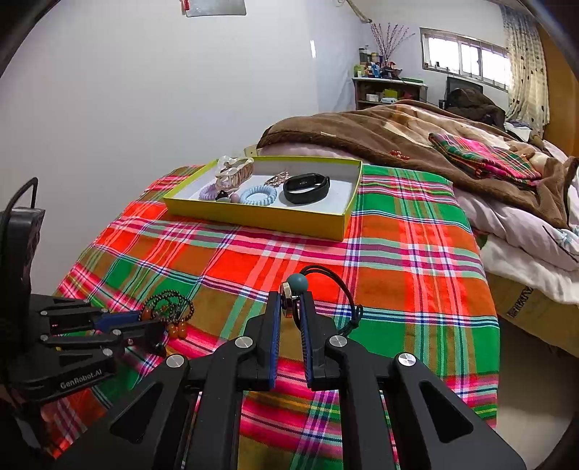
Which would the camera see as farther away: the point at 328,144 or the teal bead @ 298,282?

The point at 328,144.

Work out how far the point at 341,234 is from the camera's viewpoint.

22.3 cm.

How far back from the lens is the white wall @ 145,108?

70.1 cm.

Out of the brown blanket @ 398,130 and the point at 222,169, which is closer in?

The point at 222,169.

Where along the depth axis is the point at 236,261, counting from the camera?

22.4 cm.

Give an estimate of the distance between the brown blanket @ 398,130 and the point at 244,213.

62.7 cm.

depth of the point at 190,349

15.5 cm.

Guess how far the point at 107,276 is from the lens.

23.5 cm.

